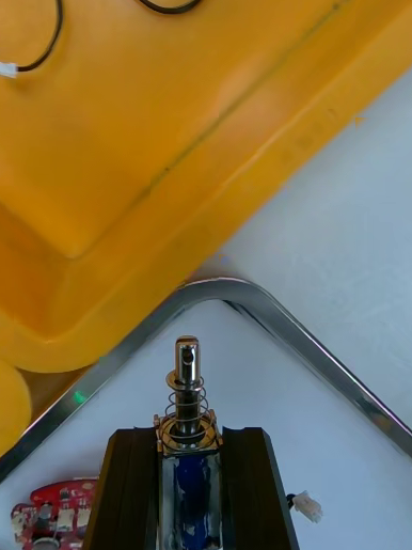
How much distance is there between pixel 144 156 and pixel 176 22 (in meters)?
0.060

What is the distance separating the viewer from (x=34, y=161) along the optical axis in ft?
0.612

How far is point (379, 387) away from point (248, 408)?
0.087m

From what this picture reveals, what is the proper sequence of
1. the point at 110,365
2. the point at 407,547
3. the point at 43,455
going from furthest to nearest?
1. the point at 407,547
2. the point at 43,455
3. the point at 110,365

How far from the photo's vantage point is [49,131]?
0.599 ft

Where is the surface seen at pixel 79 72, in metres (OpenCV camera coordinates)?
(-0.055, -0.089, 0.175)

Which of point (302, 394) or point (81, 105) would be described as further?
point (302, 394)

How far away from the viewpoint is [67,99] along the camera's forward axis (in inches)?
7.03

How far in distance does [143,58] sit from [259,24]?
0.178ft

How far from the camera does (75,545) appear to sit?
27.4cm

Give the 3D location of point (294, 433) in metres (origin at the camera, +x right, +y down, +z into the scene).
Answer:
(0.055, 0.099, 0.273)

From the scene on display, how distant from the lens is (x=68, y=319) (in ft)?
0.515

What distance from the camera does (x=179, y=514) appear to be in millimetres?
97

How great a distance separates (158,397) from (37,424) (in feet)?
0.219

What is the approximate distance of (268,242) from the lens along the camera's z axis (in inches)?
8.82

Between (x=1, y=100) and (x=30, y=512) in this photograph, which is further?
(x=30, y=512)

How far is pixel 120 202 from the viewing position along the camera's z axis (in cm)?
20.0

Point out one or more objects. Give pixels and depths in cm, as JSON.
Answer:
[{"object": "metal tray", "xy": [266, 310], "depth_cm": 20.4}]
